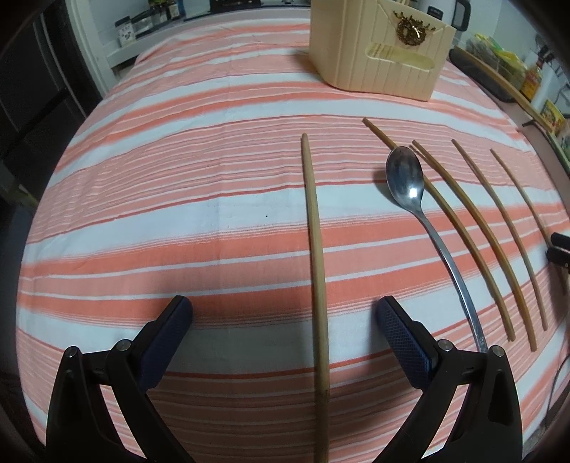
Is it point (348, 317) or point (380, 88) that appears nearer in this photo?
point (348, 317)

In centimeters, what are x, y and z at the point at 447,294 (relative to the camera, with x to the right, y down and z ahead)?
(10.7, 3.8, 10.9)

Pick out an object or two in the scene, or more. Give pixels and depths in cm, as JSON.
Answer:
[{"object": "steel spoon", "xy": [406, 177], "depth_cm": 12.7}]

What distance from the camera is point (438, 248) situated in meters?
0.123

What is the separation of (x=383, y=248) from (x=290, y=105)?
6.19 inches

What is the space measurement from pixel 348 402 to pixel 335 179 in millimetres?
140

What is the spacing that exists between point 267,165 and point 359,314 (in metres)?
0.116

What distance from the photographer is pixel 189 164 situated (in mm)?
155

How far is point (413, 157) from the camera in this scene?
0.129 m

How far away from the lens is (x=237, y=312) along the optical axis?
0.110 meters

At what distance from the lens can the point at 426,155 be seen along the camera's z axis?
157 millimetres

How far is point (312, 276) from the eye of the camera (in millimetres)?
119

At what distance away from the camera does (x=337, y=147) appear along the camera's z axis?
161 millimetres

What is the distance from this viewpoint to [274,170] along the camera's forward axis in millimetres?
151

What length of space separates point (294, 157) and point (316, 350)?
130mm

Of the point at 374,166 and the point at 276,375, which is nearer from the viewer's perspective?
the point at 276,375

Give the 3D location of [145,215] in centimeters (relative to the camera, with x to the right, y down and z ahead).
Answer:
(-10.0, -1.5, 13.7)

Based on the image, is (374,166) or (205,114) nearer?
(374,166)
